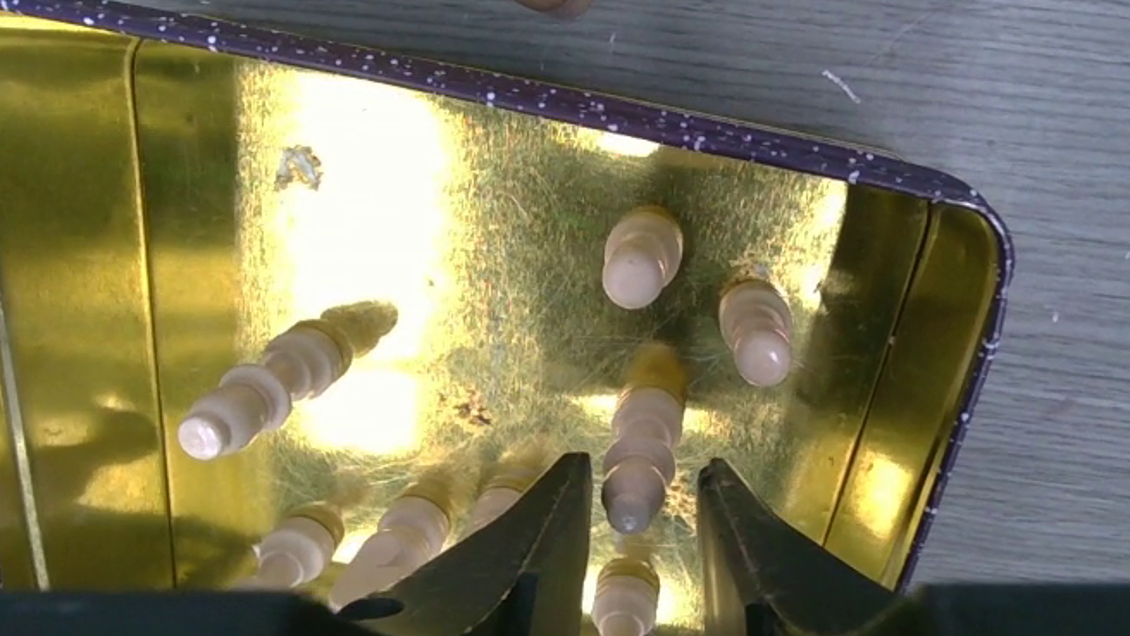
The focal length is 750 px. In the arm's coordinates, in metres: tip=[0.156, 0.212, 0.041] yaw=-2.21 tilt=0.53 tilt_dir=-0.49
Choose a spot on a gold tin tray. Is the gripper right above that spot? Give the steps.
Gold tin tray: at (214, 176)
Spot straight below the gripper: (639, 473)
Offset right in the picture: about -0.096 m
Offset up in the picture: about 0.056 m
Picture right, in the arm's axes = (cos(yaw), sin(yaw)) = (cos(-2.21), sin(-2.21)) = (-0.597, -0.803)
Picture up, in the arm's axes = (-sin(yaw), cos(yaw)) = (0.803, -0.597)
Move = offset right * picture right + offset up * picture up = -0.096 * (-0.597, -0.803) + 0.056 * (0.803, -0.597) = (0.102, 0.044) m
New position = tip + move = (0.156, 0.212) + (0.102, 0.044) = (0.258, 0.256) m
Distance to move = sqrt(0.102^2 + 0.044^2) = 0.111 m
Lined up (within 0.02 m)? 0.111 >= 0.02, so no
